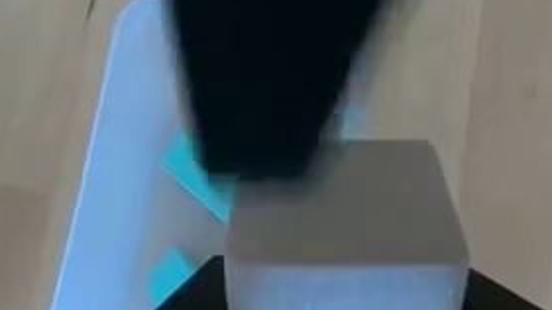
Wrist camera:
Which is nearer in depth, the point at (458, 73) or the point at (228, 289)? The point at (228, 289) is closer.
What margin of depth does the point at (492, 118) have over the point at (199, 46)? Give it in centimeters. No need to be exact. 28 cm farther.
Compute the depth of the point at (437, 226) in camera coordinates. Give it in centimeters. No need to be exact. That's 8 cm.
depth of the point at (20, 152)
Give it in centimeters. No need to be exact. Maybe 41 cm.
